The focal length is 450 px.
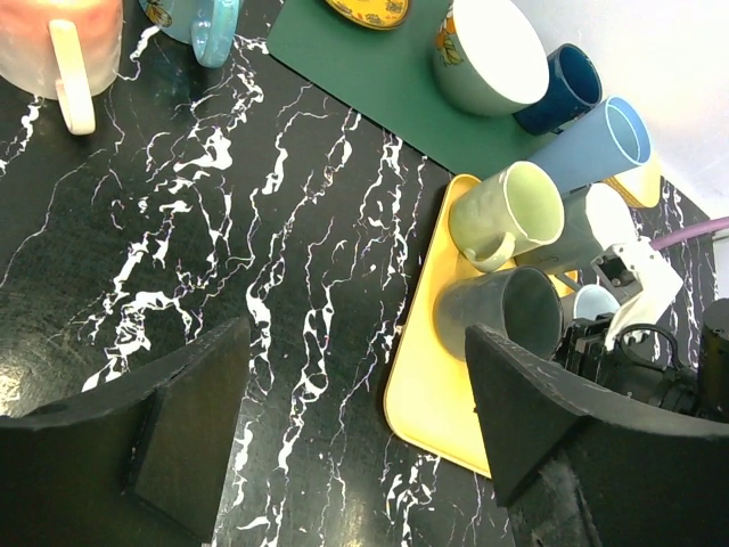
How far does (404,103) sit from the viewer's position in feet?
1.66

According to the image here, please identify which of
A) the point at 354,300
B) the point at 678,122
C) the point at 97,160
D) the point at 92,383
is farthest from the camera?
the point at 678,122

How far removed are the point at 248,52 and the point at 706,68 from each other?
65.1 cm

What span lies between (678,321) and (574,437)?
2.564 ft

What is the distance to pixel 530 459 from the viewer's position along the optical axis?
9.4 centimetres

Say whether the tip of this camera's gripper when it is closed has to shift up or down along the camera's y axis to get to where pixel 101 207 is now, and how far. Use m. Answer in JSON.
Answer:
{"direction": "up", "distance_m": 0.070}

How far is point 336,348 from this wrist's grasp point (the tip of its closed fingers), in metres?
0.24

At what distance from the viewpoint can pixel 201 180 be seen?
363 mm

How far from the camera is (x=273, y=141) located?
408 millimetres

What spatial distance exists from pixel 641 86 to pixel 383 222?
534mm

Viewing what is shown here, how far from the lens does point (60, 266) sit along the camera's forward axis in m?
0.30

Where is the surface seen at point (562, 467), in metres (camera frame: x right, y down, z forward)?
(0.036, 0.034, 0.080)

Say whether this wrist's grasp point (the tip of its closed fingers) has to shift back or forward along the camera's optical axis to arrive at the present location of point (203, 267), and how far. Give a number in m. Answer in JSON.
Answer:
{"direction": "forward", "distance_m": 0.197}

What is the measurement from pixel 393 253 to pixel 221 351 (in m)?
0.34

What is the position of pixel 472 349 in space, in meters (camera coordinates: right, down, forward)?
(0.034, 0.023, 0.143)

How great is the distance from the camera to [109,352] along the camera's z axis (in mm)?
300

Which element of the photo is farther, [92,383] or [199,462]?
[92,383]

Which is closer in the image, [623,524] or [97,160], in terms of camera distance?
[623,524]

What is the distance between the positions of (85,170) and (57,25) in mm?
96

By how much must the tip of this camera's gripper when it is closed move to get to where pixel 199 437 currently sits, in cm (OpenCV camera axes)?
(-3.7, 1.8, -4.5)

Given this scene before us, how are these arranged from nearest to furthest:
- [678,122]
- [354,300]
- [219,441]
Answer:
[219,441] < [354,300] < [678,122]

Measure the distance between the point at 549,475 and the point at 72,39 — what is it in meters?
0.34

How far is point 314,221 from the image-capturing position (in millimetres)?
409

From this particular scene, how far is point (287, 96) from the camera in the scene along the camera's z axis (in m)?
0.43

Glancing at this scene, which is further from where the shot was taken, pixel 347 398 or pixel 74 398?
pixel 347 398

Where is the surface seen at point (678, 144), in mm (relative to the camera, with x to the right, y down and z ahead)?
(541, -231, 761)

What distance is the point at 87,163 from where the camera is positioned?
0.32 m
